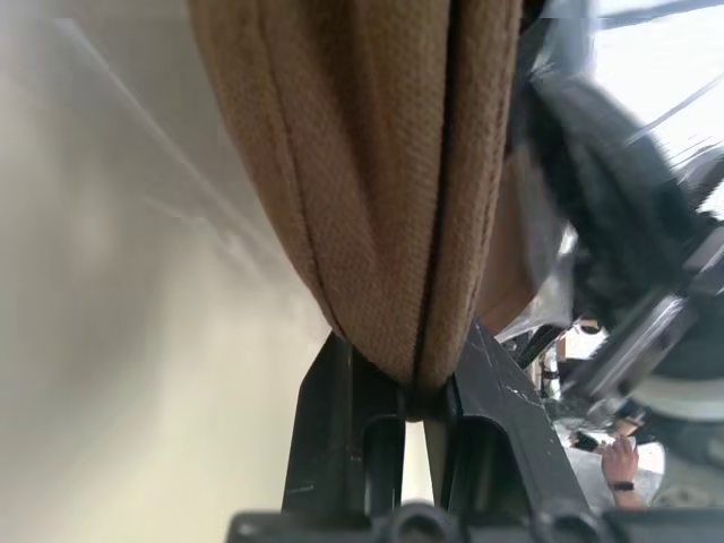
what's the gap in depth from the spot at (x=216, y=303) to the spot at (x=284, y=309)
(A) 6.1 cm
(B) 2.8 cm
B
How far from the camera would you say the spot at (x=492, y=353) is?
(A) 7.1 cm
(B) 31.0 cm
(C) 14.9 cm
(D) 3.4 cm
A
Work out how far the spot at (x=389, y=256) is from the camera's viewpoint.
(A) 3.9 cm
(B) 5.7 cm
B
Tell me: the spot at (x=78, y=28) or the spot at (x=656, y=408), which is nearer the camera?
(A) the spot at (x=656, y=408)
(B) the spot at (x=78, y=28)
B
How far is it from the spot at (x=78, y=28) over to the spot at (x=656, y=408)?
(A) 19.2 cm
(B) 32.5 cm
A
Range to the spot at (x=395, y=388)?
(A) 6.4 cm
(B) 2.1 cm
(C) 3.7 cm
A
